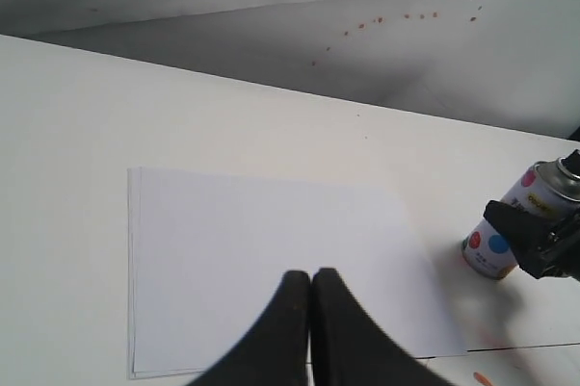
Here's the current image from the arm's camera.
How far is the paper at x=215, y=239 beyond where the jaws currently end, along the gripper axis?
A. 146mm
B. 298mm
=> B
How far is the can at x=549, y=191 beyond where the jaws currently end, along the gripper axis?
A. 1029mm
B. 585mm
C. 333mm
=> C
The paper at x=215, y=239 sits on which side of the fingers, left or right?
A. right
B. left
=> B
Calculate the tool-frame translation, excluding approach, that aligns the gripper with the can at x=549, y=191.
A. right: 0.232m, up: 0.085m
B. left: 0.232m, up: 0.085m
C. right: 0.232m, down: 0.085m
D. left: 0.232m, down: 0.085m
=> C
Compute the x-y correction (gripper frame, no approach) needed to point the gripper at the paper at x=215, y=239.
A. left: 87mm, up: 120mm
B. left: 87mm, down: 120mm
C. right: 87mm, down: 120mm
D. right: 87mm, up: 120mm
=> B
